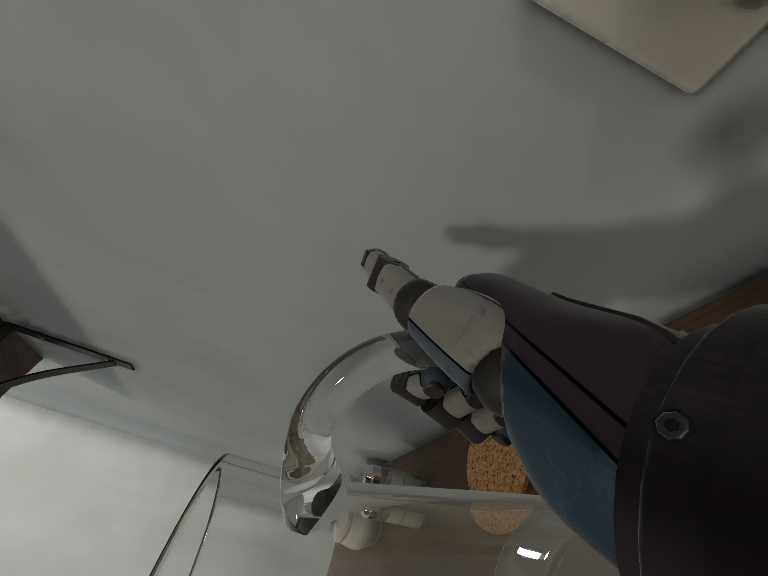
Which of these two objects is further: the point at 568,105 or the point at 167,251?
the point at 167,251

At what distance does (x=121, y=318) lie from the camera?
1.281 ft

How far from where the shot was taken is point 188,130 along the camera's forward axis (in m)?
0.19

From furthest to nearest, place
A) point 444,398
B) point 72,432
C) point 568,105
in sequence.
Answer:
point 72,432, point 568,105, point 444,398

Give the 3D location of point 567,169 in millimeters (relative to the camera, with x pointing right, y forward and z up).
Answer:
(96, 160, 62)

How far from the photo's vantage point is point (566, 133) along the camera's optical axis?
0.15m

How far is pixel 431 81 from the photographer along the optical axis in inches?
5.67

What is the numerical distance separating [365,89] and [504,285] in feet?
0.40

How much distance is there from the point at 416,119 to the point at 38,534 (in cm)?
133.7

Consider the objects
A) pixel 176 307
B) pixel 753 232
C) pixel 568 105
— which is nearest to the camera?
pixel 568 105

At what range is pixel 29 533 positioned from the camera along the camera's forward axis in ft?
2.61

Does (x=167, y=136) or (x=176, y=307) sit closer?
(x=167, y=136)

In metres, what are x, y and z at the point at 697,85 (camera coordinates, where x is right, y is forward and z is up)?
(0.123, 0.120, 0.079)

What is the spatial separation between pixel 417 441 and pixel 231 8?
0.54m

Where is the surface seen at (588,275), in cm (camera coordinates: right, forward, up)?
(13.6, 20.4, 0.8)

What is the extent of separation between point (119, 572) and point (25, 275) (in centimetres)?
93.1

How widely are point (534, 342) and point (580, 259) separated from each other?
165mm

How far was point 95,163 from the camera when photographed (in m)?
0.22

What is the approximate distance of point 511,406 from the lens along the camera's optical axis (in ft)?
0.21

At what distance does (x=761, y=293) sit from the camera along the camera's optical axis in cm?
17.4

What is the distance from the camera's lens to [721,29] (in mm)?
108

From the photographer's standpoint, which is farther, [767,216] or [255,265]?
[255,265]

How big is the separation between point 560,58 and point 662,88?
0.148 feet
